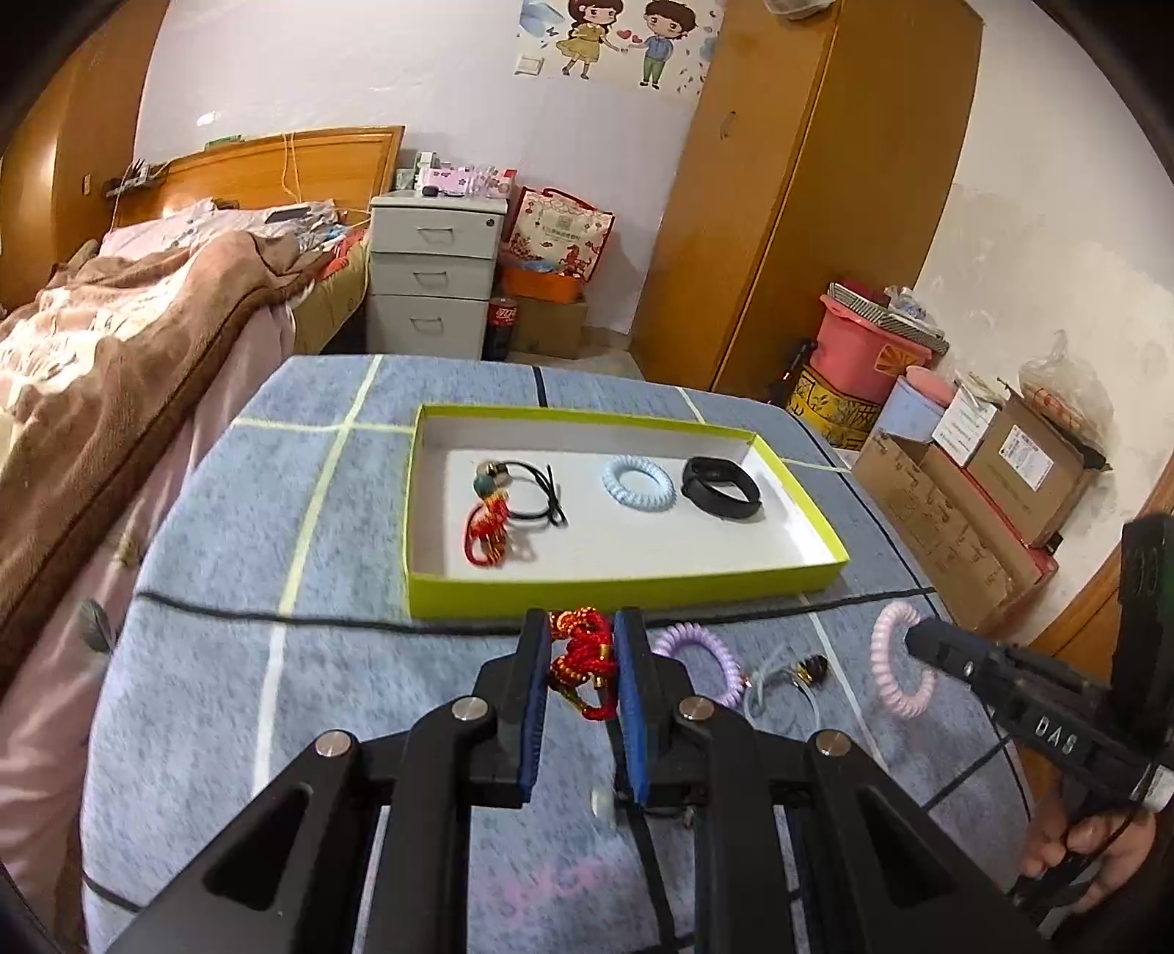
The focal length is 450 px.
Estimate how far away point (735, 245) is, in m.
1.00
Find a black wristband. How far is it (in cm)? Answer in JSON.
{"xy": [703, 472], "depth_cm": 33.7}
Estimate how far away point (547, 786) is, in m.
0.16
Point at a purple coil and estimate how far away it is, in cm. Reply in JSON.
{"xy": [679, 634], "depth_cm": 22.2}
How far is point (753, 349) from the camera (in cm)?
108.4
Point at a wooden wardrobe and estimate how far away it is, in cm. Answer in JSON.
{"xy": [833, 197], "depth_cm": 79.0}
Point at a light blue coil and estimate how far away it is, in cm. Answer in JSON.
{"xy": [666, 494], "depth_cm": 30.9}
